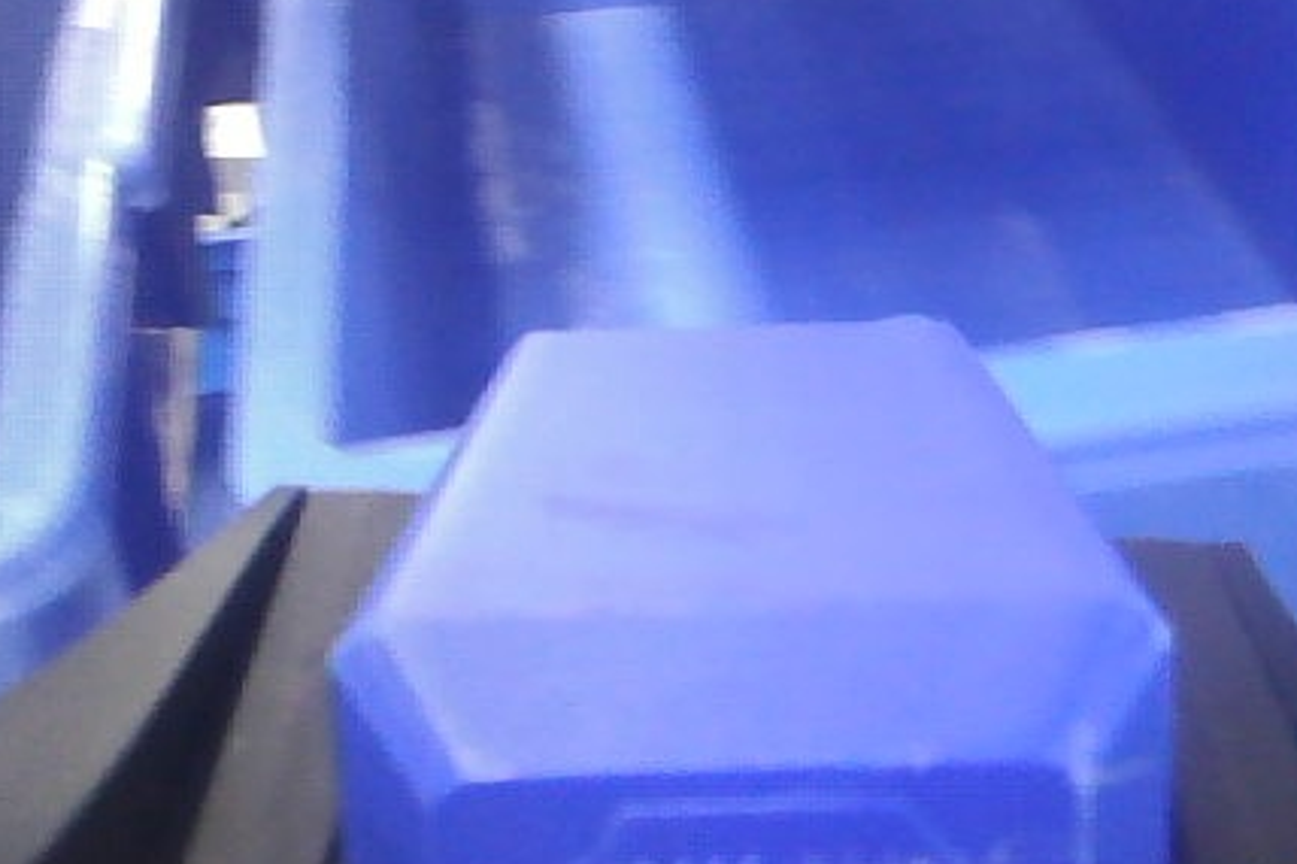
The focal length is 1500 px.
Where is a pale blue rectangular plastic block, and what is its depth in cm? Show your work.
Pixel: (756, 677)
Edges: (340, 707), (1168, 707)
Size in the image = 1168 − 340 = 828 px
Actual size ≈ 4.0 cm
Distance from the camera = focal length × actual size / size in the image = 1500 × 4.0 / 828 = 7.2 cm
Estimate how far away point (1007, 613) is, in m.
0.076
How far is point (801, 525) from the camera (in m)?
0.085
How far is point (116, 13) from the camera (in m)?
0.430
